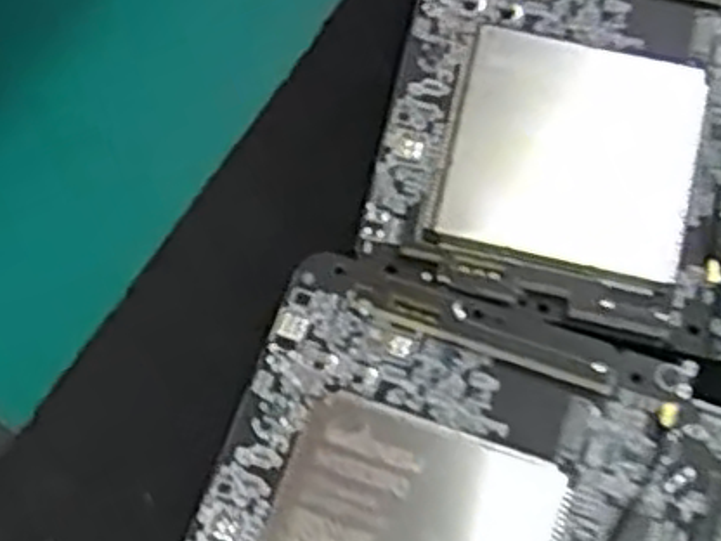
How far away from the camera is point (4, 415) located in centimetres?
17.8

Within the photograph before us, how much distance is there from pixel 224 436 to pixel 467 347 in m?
0.04

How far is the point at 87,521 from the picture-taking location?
163mm

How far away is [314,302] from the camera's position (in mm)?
173

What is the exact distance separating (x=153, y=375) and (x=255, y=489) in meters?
0.03

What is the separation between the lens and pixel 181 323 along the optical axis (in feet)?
0.57

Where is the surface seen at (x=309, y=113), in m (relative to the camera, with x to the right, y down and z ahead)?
(-0.009, -0.028, 0.189)

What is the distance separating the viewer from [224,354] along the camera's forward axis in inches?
6.76

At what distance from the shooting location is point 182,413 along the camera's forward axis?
169 mm

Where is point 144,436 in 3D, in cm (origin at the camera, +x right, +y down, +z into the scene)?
(-3.5, 2.7, 16.8)

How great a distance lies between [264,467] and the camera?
0.16 m

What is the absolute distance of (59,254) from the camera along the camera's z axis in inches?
7.42

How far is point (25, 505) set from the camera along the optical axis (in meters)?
0.16

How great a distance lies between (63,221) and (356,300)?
5.9cm

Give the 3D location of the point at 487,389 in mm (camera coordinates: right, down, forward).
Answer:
(20, 19, 167)
